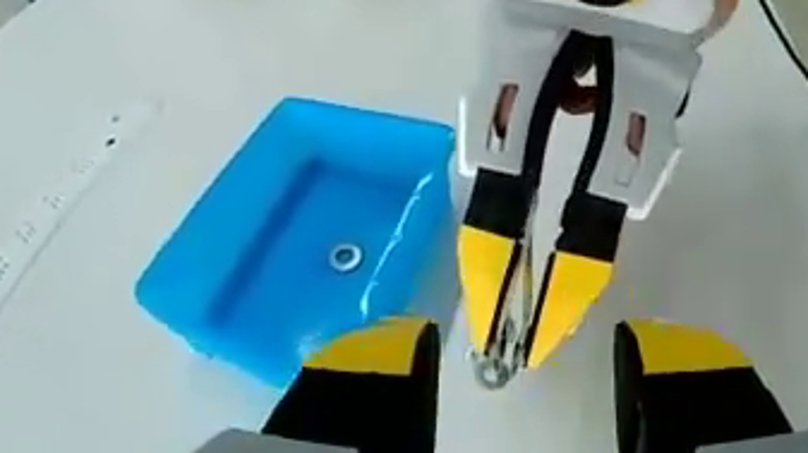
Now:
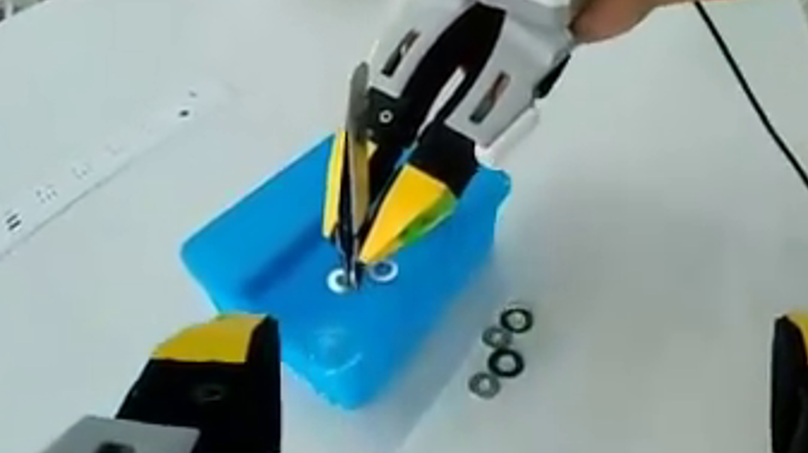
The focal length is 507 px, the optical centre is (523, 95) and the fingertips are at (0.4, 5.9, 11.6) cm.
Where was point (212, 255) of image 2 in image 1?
[168, 287]
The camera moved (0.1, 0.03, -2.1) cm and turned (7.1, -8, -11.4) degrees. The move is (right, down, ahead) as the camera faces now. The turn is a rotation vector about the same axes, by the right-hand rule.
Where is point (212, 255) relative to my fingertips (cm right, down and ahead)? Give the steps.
In image 1: (168, 287)
Lens distortion: too large to triangulate
Depth by eye: about 23.1 cm
Right of the camera: about -17.1 cm
Down from the camera: about 8.8 cm
Offset = (right, down, depth) - fingertips = (-17.1, 8.8, 23.1) - (0.4, 5.9, 11.6) = (-17.5, 2.9, 11.5) cm
Is that point where the fingertips would close? no
